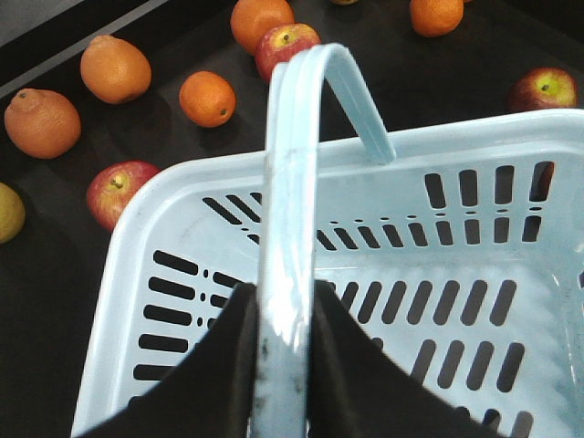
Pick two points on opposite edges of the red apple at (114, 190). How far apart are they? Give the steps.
Physical size ~ 7.9 cm
Edge pixels: (94, 216), (138, 160)
Apparent size = sqrt((138 - 94)**2 + (216 - 160)**2) = 71 px
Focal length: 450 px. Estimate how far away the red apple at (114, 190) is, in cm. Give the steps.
Depth = focal length * physical size / apparent size = 450 * 7.9 / 71 = 50.1 cm
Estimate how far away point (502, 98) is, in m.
0.57
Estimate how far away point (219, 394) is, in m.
0.07
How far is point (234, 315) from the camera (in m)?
0.10
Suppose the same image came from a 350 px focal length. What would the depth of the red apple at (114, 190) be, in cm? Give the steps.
Depth = focal length * physical size / apparent size = 350 * 7.9 / 71 = 38.9 cm
